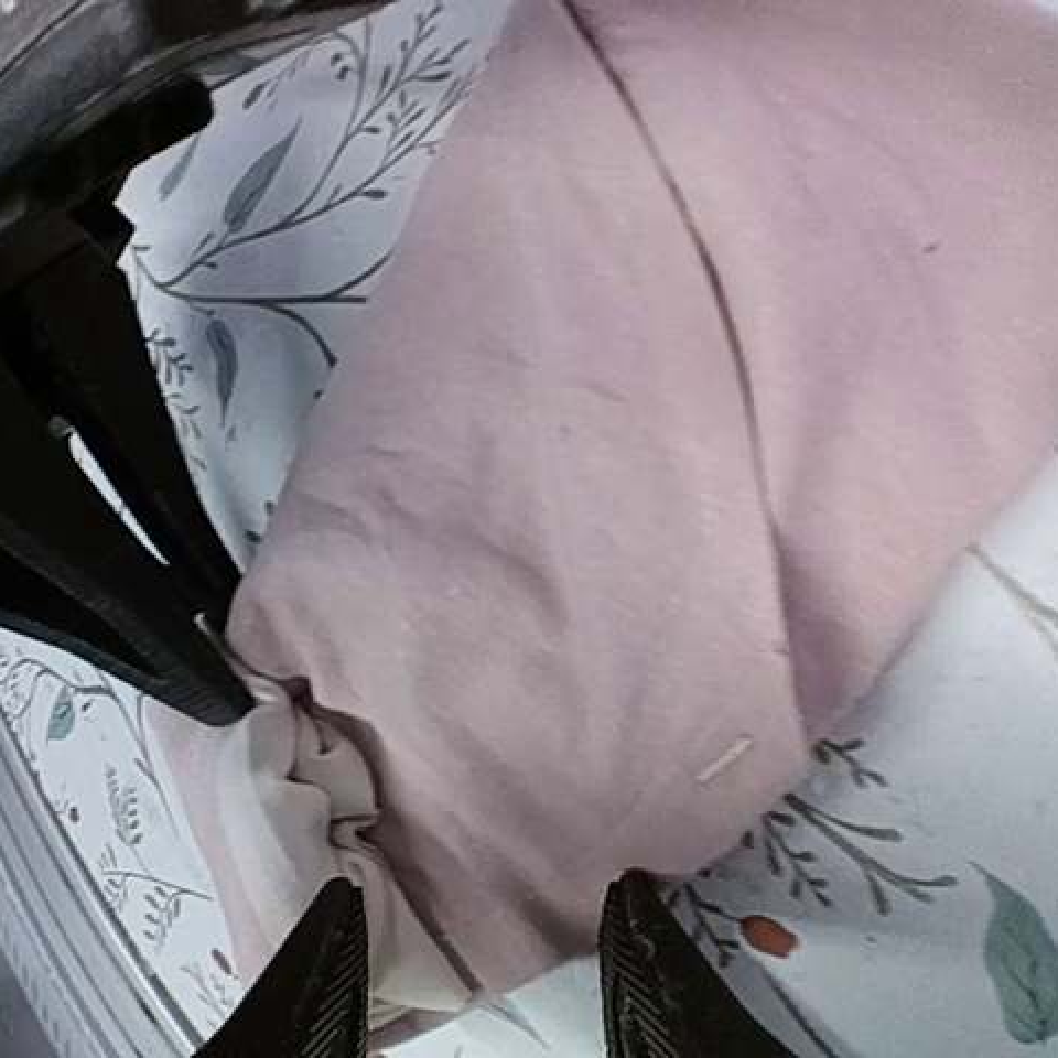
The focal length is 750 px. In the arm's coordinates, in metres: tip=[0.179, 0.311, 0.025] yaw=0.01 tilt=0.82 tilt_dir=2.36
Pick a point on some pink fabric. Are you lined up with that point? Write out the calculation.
Pink fabric: pixel (759, 285)
Where the gripper would land, going straight down: (526, 885)
Offset right in the image: about 0.040 m
Offset up in the image: about 0.079 m
Image right, in the arm's axes = (cos(yaw), sin(yaw)) = (cos(0.01), sin(0.01)) = (1.000, 0.010)
Image up, in the arm's axes = (-sin(yaw), cos(yaw)) = (-0.010, 1.000)
Move = offset right * image right + offset up * image up = 0.040 * (1.000, 0.010) + 0.079 * (-0.010, 1.000) = (0.039, 0.079) m
Goal = tip + move = (0.179, 0.311) + (0.039, 0.079) = (0.218, 0.390) m
Length of the move = sqrt(0.039^2 + 0.079^2) = 0.088 m
Lined up (within 0.02 m)? 0.088 >= 0.02, so no
